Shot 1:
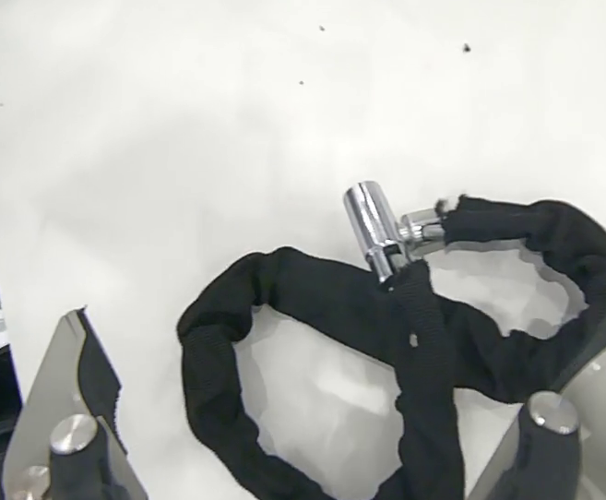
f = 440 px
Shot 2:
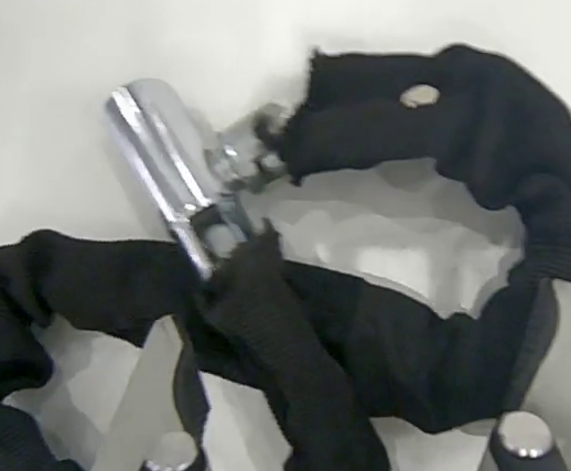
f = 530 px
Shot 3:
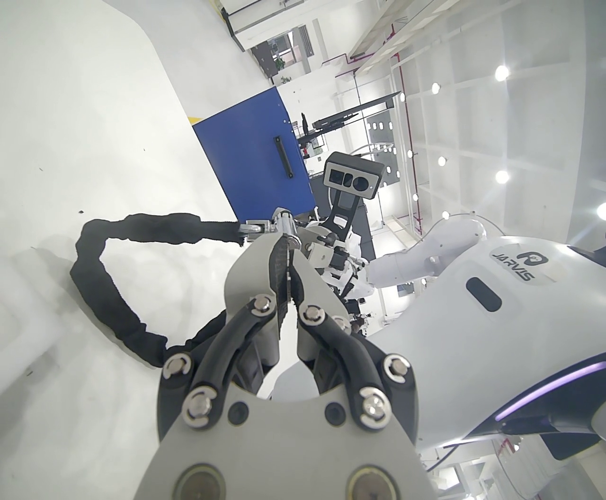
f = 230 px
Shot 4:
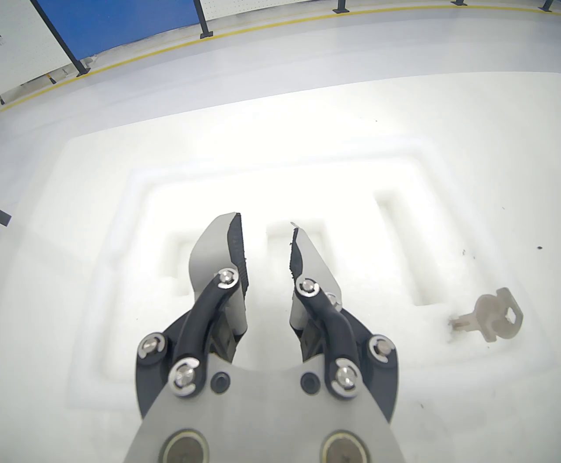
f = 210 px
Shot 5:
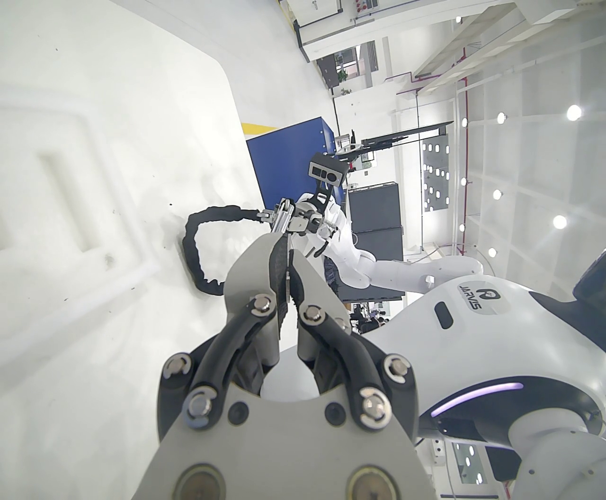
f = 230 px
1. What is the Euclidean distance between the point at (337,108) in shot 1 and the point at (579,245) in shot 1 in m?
Roughly 0.132 m.
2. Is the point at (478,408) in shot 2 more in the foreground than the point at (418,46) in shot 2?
Yes
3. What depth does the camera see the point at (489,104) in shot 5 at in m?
Looks like 4.822 m.
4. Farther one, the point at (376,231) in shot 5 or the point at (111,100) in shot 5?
The point at (376,231) in shot 5, I'd say.
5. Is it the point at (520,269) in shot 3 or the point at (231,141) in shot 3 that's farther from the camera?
the point at (231,141) in shot 3
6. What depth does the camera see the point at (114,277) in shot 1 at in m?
Depth: 0.245 m.
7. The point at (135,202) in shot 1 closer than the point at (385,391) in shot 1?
No
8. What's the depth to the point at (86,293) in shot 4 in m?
Estimated at 0.197 m.
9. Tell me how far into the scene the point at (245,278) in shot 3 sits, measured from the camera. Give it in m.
Around 0.111 m.
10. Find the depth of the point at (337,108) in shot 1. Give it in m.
It's about 0.229 m away.
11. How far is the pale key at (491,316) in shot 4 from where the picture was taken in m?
About 0.114 m.
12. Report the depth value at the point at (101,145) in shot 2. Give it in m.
0.152 m.
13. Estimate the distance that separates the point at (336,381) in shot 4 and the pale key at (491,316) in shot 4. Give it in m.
Looks like 0.128 m.
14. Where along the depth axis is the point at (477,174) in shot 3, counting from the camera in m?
About 4.692 m from the camera.
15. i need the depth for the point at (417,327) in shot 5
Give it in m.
Roughly 0.435 m.
